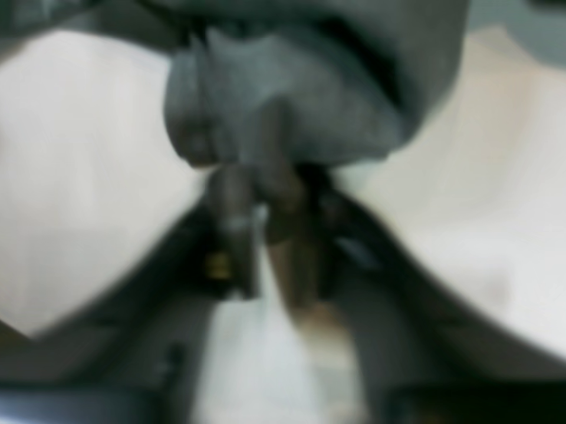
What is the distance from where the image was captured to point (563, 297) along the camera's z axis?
0.093 meters

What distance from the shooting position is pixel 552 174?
0.091 m

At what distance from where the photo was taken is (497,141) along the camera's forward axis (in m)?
0.095

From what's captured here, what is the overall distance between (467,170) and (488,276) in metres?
0.033

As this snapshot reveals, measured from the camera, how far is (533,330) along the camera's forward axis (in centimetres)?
9.5

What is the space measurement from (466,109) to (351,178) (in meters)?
0.038

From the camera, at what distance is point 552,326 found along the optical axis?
9.4cm

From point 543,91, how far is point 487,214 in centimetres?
3.6

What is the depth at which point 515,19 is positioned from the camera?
0.285 ft

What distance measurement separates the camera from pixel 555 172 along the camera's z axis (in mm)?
91

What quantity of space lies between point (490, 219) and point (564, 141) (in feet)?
0.092

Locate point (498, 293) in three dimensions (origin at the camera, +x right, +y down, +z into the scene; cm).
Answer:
(6.5, 2.5, 9.7)

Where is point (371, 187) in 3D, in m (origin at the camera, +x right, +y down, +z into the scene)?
(0.029, -0.008, 0.105)

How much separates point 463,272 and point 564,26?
71mm

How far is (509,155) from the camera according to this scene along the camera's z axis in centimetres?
9.4

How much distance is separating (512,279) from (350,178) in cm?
5.7

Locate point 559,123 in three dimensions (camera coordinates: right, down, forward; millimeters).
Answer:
(76, -25, 89)

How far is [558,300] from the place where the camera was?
93mm
